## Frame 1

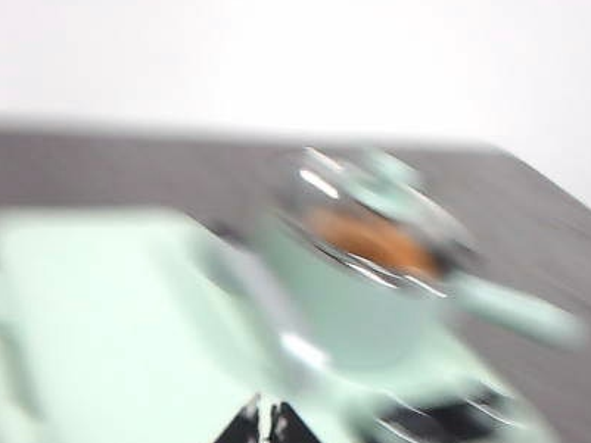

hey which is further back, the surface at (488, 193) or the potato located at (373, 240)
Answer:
The surface at (488, 193)
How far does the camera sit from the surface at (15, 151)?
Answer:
Roughly 68.4 cm
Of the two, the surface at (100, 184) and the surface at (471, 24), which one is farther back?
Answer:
The surface at (471, 24)
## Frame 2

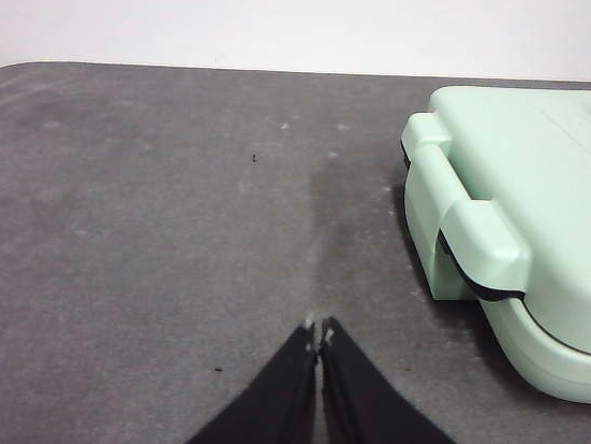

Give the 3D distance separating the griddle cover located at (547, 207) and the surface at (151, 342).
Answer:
Roughly 21.8 cm
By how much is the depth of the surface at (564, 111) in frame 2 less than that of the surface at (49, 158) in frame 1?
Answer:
35.1 cm
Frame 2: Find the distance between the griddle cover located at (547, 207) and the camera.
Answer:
Roughly 23.5 cm
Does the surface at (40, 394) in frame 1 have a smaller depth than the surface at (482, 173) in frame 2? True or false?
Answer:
False
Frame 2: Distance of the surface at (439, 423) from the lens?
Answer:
Roughly 23.1 cm
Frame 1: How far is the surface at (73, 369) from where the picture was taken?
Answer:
Roughly 35.8 cm
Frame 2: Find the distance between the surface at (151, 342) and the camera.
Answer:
Roughly 27.0 cm
